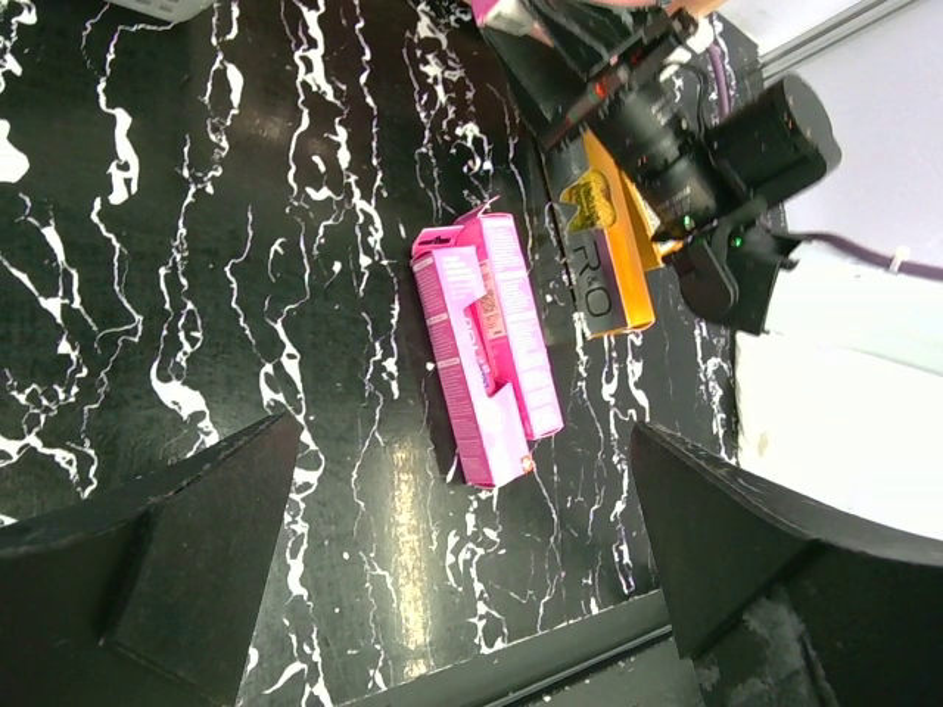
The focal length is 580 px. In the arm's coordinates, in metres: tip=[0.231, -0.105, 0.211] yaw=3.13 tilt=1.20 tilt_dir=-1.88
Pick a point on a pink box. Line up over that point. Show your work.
Pink box: pixel (482, 323)
Where the gripper would land: (235, 460)
Error right in the image ~ 0.150 m
Error up in the image ~ 0.102 m
Image right, in the arm's axes = (cos(yaw), sin(yaw)) = (cos(3.13), sin(3.13)) = (-1.000, 0.012)
Image up, in the arm's axes = (-sin(yaw), cos(yaw)) = (-0.012, -1.000)
Move = error right * image right + error up * image up = 0.150 * (-1.000, 0.012) + 0.102 * (-0.012, -1.000) = (-0.151, -0.100) m
Target = tip + move = (0.231, -0.105) + (-0.151, -0.100) = (0.080, -0.205) m
Length of the move = sqrt((-0.151)**2 + (-0.100)**2) = 0.181 m
Lined up before moving (within 0.02 m)? 0.181 >= 0.02, so no
